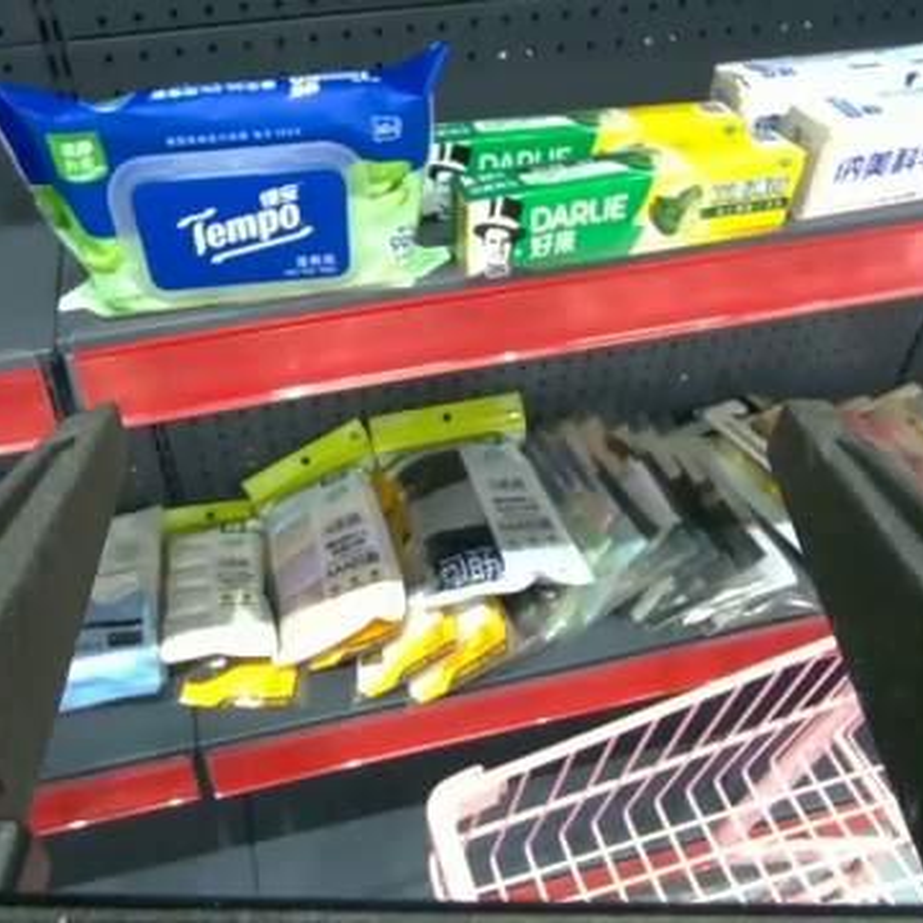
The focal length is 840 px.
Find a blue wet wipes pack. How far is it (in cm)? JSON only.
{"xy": [244, 191], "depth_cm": 38.1}
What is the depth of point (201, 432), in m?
0.820
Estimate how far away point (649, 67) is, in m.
0.675
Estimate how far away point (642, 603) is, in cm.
93.0
